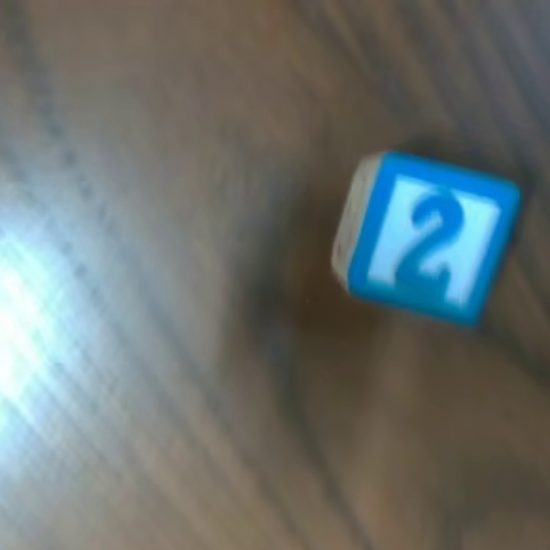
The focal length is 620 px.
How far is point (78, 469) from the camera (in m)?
0.18
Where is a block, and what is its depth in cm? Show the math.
Location: (429, 210)
Edges: (404, 309), (443, 165)
Size in pixels = √((443 - 404)² + (309 - 165)²) = 149 px
Actual size ≈ 3.0 cm
Depth = focal length × actual size / size in pixels = 620 × 3.0 / 149 = 12.5 cm
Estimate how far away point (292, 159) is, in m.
0.15
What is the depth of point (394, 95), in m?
0.15
